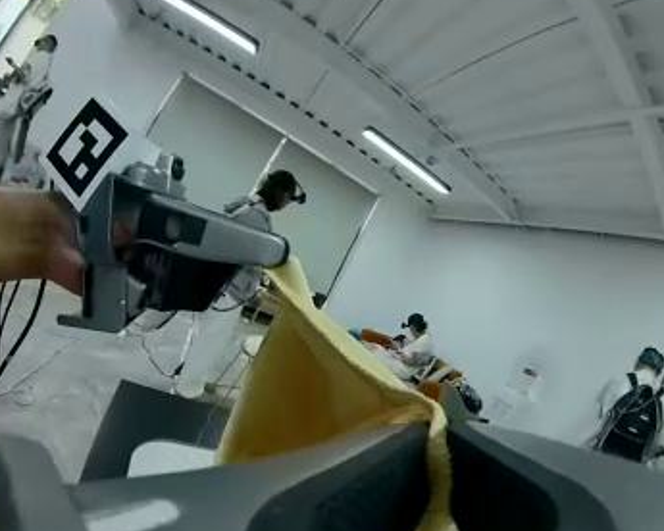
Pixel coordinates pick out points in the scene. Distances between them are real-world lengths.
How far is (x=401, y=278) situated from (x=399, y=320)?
857 millimetres

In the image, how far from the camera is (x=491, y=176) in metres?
2.944

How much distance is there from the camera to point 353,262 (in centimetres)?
512.3

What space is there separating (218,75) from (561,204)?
4871 millimetres

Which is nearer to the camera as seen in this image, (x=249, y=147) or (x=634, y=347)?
(x=634, y=347)

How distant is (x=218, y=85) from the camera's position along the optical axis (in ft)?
13.151

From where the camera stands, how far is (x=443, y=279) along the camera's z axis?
428.6 cm

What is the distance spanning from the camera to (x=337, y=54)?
2.351m

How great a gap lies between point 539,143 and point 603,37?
52.51 inches

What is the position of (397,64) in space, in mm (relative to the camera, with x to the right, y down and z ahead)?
(435, -1687, 2154)

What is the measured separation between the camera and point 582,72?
1116mm

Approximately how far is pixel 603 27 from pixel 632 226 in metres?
2.090

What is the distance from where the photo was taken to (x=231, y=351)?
10.245ft

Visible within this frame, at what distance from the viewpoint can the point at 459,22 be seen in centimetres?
141.0

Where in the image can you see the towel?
(293, 366)

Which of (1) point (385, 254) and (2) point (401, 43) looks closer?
(2) point (401, 43)

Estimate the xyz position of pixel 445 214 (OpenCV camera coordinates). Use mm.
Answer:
(1900, -905, 4714)
